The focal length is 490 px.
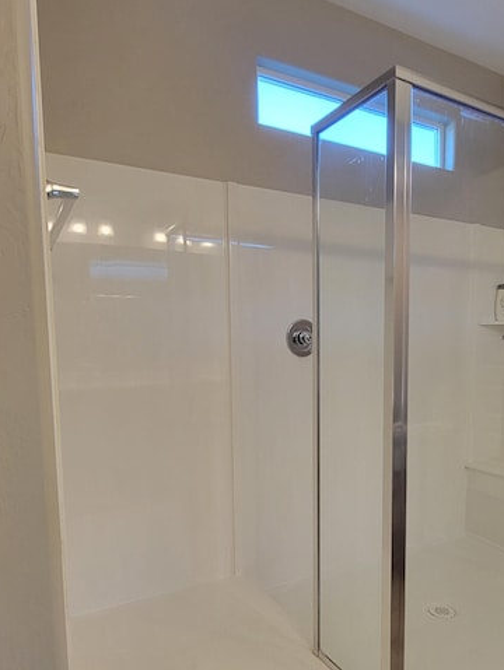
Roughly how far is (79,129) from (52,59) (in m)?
0.22

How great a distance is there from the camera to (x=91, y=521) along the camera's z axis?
6.08 feet

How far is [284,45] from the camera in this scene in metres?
2.22

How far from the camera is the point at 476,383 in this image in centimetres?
251

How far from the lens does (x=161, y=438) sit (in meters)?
1.97

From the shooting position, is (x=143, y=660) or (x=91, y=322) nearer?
(x=143, y=660)

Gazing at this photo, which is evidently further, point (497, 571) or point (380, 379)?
point (497, 571)

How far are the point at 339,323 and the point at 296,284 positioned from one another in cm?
56

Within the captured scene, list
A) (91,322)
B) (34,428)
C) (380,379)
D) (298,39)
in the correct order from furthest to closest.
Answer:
(298,39), (91,322), (380,379), (34,428)

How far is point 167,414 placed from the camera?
6.48ft

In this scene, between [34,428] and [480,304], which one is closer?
[34,428]

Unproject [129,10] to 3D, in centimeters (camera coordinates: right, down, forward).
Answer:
(-41, -113, 197)

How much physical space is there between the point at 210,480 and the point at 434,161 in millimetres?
1793

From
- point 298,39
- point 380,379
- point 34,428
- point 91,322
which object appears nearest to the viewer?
point 34,428

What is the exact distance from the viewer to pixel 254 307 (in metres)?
2.11

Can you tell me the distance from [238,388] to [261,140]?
1.03 metres

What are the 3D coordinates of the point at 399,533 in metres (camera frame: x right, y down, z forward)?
(0.42, 0.56, 1.27)

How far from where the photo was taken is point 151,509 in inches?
76.4

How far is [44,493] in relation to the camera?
684 millimetres

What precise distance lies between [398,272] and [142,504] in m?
1.34

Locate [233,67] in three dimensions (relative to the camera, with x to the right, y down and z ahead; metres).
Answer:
(-0.05, -1.04, 2.12)

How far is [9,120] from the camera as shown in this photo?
0.69 metres

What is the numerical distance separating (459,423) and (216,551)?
142 centimetres
